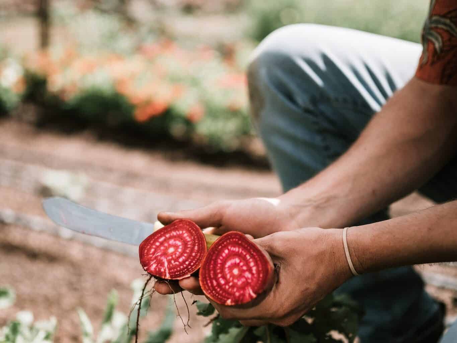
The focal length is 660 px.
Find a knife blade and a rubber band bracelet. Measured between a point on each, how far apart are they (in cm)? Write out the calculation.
Knife blade: pixel (95, 222), depth ≈ 89.2 cm
Rubber band bracelet: pixel (348, 253), depth ≈ 78.6 cm
Difference in the image plane ≈ 32.4 cm
Depth difference = 89.2 − 78.6 = 10.6 cm
Total distance = √(difference in the image plane² + depth difference²) = √(32.4² + 10.6²) = 34.1 cm
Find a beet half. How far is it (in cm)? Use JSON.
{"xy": [236, 270], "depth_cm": 80.7}
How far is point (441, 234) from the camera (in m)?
0.75
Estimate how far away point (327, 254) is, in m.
0.79
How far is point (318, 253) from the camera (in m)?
0.80
